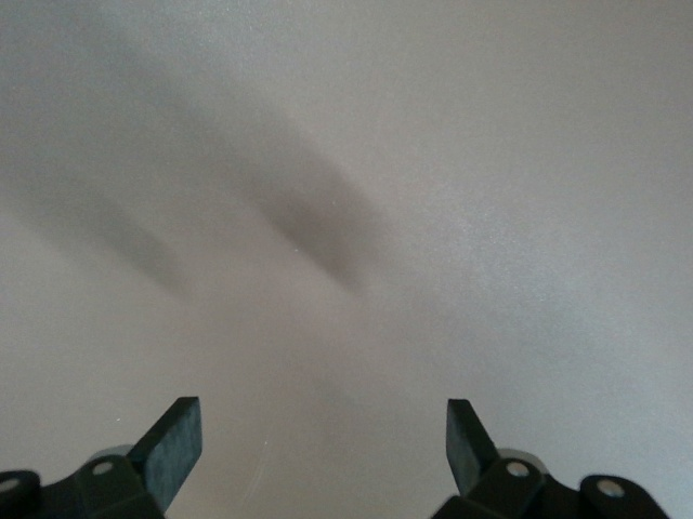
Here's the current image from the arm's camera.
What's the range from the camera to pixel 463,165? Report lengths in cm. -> 20.3 cm.
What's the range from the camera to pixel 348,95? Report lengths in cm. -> 19.1 cm.
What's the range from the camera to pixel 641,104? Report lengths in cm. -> 19.5 cm.
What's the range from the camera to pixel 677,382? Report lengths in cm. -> 24.7 cm.
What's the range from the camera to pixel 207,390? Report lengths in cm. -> 24.1 cm.
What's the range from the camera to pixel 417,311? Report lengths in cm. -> 22.8 cm.
